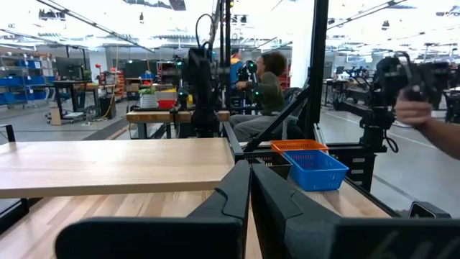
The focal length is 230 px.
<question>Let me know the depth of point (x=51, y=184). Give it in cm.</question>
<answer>25.9 cm</answer>
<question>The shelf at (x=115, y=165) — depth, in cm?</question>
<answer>30.8 cm</answer>
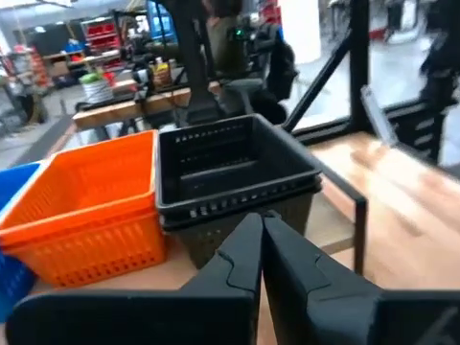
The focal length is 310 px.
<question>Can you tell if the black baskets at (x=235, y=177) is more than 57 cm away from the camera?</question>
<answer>No</answer>
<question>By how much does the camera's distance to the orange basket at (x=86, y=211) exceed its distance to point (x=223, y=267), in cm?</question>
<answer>14.5 cm</answer>
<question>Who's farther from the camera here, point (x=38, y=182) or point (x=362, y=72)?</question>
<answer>Point (x=362, y=72)</answer>
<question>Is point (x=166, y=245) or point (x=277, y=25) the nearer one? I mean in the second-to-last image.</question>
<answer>Point (x=166, y=245)</answer>
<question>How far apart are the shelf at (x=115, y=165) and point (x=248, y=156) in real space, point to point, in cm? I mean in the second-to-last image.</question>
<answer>43.1 cm</answer>
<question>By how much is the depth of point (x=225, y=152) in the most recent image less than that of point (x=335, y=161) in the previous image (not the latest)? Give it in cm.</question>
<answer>23.2 cm</answer>
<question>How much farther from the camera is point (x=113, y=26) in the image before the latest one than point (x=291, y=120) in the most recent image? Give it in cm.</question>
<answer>349.5 cm</answer>
